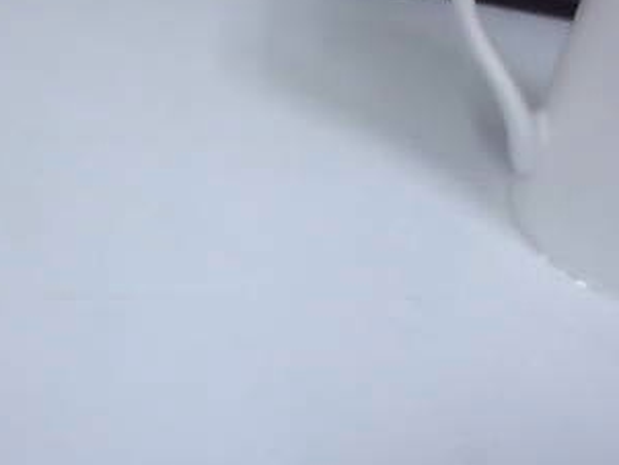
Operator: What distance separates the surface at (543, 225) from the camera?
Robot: 281 millimetres
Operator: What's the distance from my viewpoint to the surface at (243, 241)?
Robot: 251 millimetres
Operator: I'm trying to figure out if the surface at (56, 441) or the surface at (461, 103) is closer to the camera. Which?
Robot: the surface at (56, 441)
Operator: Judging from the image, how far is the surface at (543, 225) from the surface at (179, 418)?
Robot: 132 millimetres
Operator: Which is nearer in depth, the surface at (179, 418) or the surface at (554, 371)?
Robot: the surface at (179, 418)
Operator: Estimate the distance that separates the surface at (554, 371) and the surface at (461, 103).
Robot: 123 millimetres
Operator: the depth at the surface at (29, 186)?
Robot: 245 millimetres
